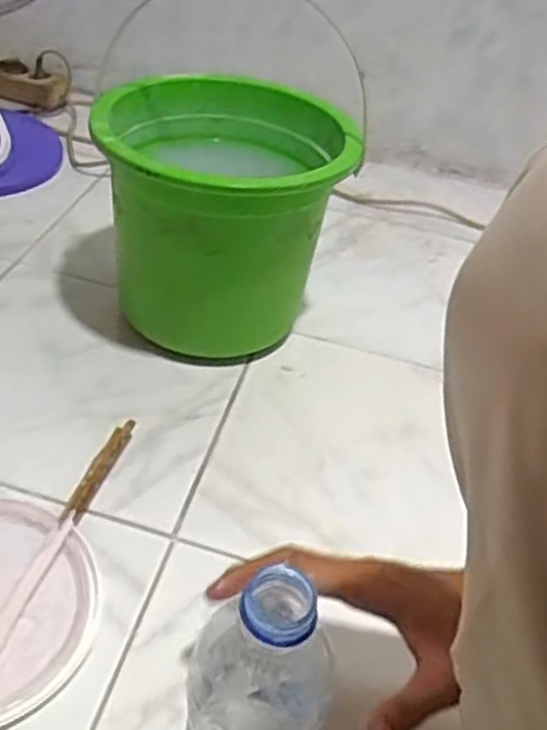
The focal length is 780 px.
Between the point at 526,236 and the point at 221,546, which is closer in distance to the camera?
the point at 526,236

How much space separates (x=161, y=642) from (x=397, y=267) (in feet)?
1.960

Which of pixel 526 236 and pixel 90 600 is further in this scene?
pixel 90 600

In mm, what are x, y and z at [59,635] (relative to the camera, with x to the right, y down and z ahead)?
(-148, 185, 552)

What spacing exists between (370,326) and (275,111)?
0.265 m

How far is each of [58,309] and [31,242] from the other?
0.463ft

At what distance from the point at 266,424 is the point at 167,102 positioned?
1.159ft

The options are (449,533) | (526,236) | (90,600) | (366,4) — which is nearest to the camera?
(526,236)

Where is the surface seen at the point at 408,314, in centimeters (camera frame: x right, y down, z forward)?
(15.7, -6.1, 92.0)

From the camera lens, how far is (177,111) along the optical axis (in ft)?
2.653

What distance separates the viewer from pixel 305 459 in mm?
718

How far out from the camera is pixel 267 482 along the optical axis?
0.694 metres

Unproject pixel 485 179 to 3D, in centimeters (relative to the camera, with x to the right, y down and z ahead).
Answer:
(34.2, -30.1, 125.3)

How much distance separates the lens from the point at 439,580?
0.489 metres

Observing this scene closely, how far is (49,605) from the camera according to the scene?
56.6cm

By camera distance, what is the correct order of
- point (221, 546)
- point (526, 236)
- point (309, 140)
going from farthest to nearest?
1. point (309, 140)
2. point (221, 546)
3. point (526, 236)

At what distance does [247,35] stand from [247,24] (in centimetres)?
1.8

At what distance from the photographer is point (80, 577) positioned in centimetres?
58.7

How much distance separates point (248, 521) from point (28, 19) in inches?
37.85

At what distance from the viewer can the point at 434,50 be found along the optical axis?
44.75 inches

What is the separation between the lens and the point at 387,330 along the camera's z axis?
894 millimetres

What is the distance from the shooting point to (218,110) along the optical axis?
0.825 m

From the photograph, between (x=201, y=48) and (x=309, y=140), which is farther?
(x=201, y=48)
